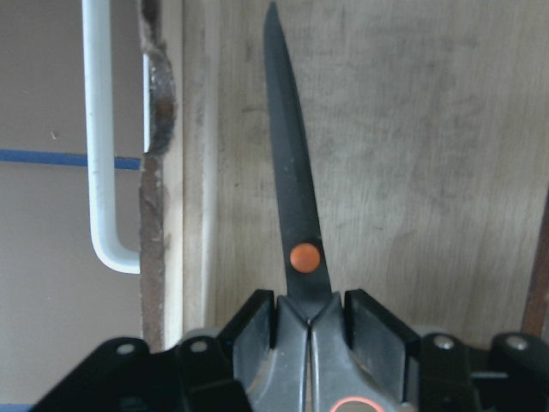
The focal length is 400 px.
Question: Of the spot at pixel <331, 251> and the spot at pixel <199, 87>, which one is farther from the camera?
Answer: The spot at pixel <331, 251>

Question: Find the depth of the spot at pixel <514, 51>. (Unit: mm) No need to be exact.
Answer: Roughly 210mm

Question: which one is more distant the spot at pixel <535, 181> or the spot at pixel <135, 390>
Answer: The spot at pixel <535, 181>

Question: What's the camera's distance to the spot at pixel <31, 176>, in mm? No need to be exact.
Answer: Roughly 331mm

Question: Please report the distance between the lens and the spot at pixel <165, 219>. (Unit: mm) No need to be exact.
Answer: Roughly 165mm

